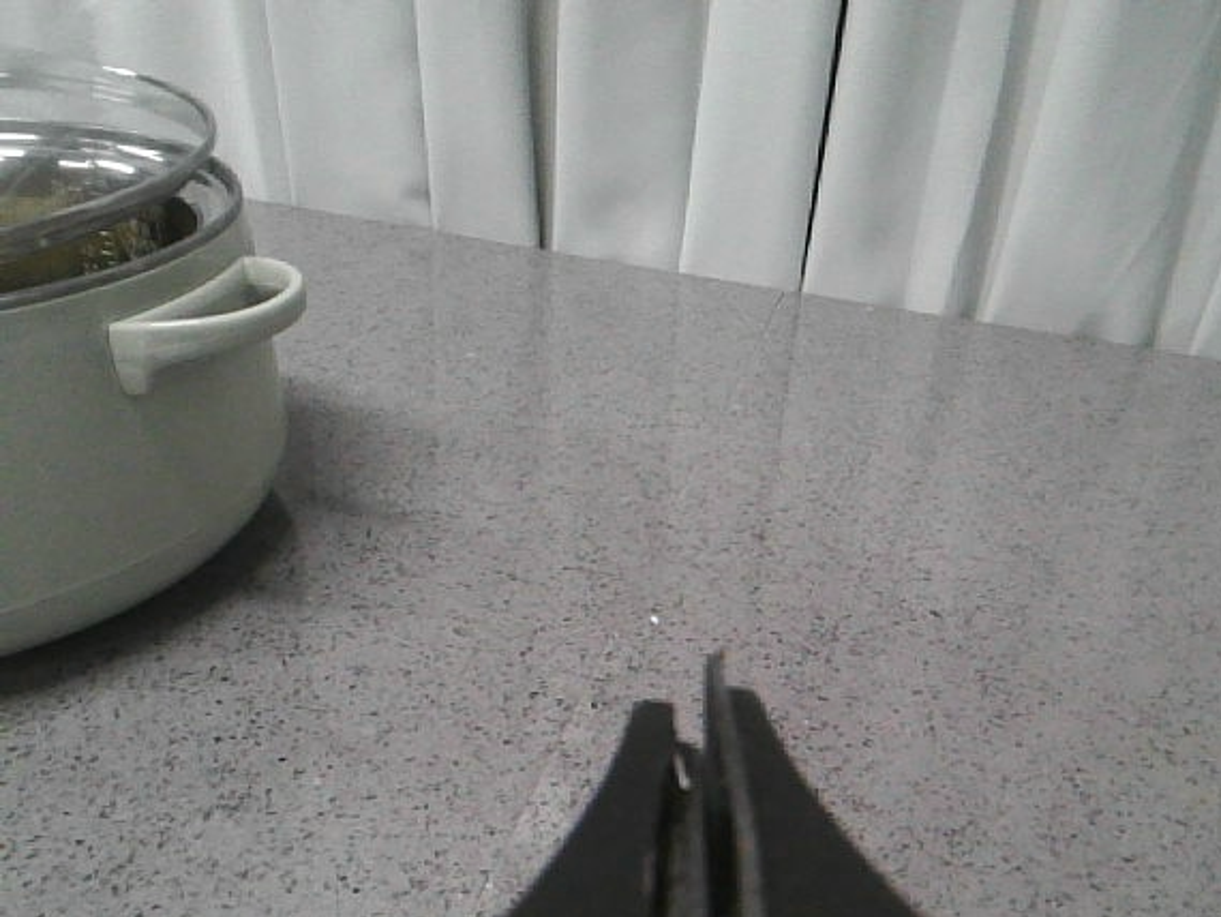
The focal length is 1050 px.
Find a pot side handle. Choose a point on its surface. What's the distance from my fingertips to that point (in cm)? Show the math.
Where the fingertips would meet: at (705, 779), depth ≈ 11.7 cm
Pot side handle: at (202, 320), depth ≈ 33.7 cm
Ahead = object depth - fingertip depth = 33.7 - 11.7 = 22.0 cm
Right of the fingertips ≈ -15.4 cm
Down from the fingertips ≈ -8.6 cm
Distance = sqrt(ahead^2 + right^2 + down^2) = sqrt(22.0^2 + (-15.4)^2 + (-8.6)^2) = 28.2 cm
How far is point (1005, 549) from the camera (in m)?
0.485
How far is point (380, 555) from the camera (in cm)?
44.1
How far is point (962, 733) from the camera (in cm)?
37.8
